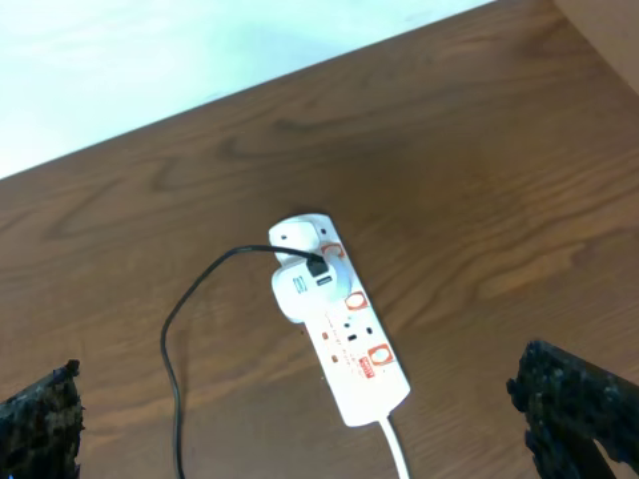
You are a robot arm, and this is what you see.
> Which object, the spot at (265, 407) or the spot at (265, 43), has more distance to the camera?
The spot at (265, 43)
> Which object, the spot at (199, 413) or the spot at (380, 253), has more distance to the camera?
The spot at (380, 253)
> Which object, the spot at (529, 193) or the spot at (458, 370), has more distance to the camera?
The spot at (529, 193)
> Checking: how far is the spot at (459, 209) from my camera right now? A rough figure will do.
Approximately 49 centimeters
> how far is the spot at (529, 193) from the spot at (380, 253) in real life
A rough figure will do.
Approximately 18 centimeters
